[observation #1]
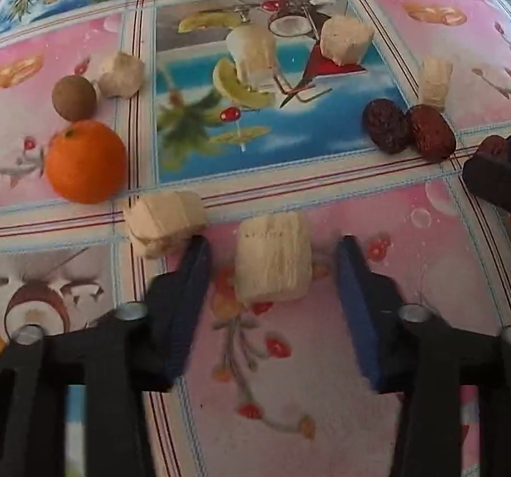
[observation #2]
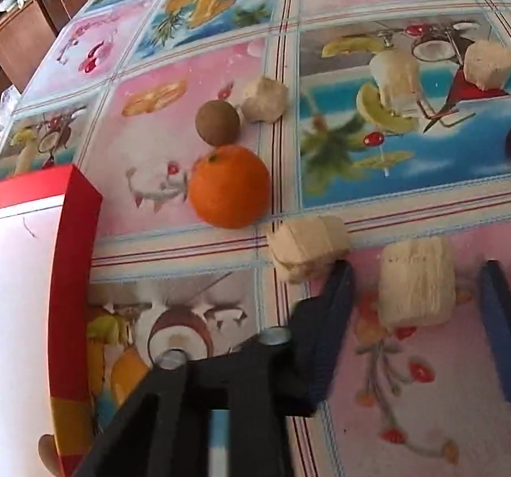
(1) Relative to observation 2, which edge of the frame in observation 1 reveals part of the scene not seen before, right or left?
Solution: right
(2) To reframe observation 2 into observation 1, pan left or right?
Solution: right
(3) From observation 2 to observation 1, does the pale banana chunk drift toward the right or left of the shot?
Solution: left
